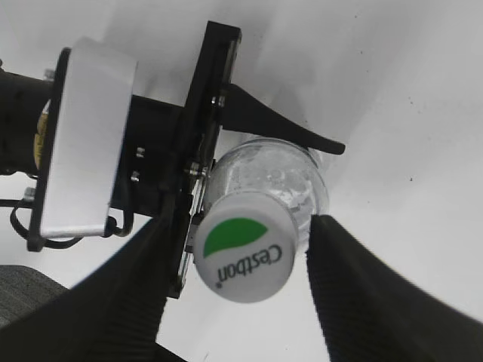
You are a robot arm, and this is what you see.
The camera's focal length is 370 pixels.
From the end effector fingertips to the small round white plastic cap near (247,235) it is 0.016 m.
